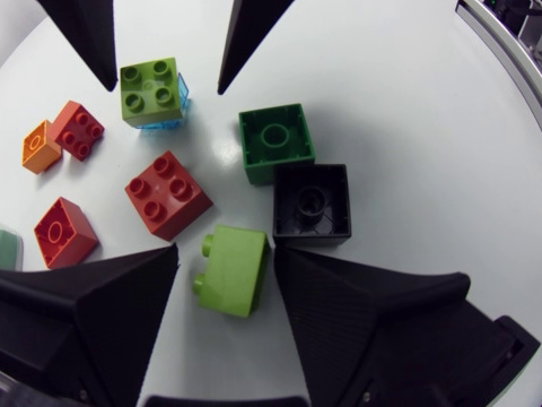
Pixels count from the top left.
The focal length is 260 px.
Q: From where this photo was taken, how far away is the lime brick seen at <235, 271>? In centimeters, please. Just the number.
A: 8.8
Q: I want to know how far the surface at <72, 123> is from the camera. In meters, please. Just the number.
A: 0.125
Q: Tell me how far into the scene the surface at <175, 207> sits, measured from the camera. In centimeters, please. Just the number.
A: 11.1
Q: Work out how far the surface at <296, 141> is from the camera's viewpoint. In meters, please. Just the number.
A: 0.125
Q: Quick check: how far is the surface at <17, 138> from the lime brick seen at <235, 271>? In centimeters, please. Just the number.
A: 28.2
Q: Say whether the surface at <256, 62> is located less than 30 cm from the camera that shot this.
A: yep
